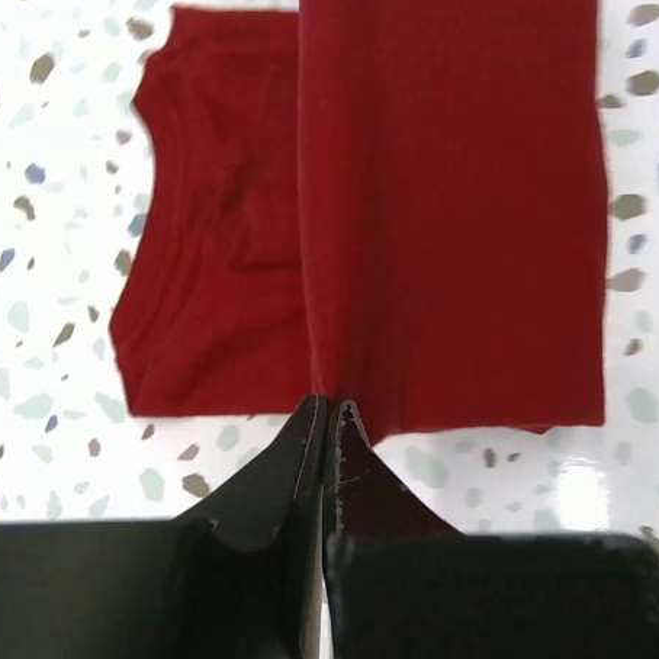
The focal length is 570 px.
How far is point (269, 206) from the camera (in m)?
0.317
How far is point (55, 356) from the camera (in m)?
0.343
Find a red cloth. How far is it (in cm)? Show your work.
Pixel: (208, 327)
Opposite edges: (197, 10), (212, 413)
Apparent size = sqrt((212 - 197)^2 + (413 - 10)^2) = 403 px
True size: about 24.1 cm
Distance = focal length * true size / apparent size = 570 * 24.1 / 403 = 34.1 cm
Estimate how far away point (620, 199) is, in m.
0.306
